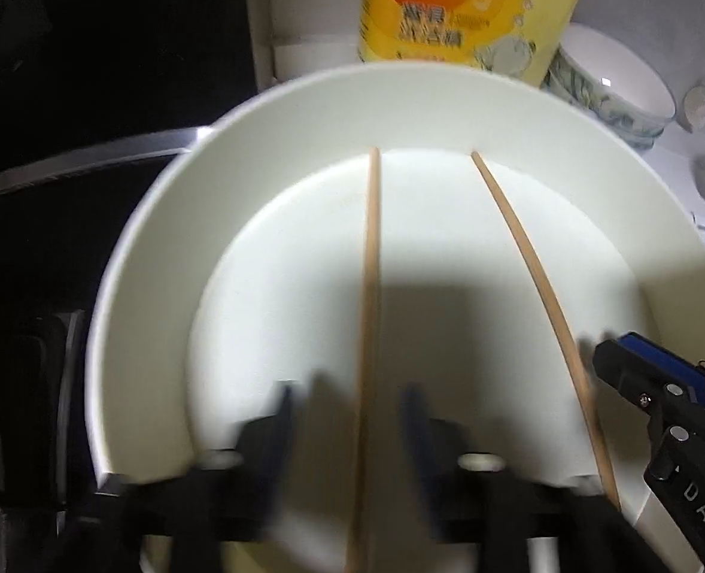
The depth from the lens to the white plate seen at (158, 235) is 12cm.
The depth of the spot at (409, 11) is 16cm.
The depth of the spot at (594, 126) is 16cm.
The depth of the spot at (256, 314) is 16cm.
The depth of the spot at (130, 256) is 11cm.
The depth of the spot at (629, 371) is 11cm.
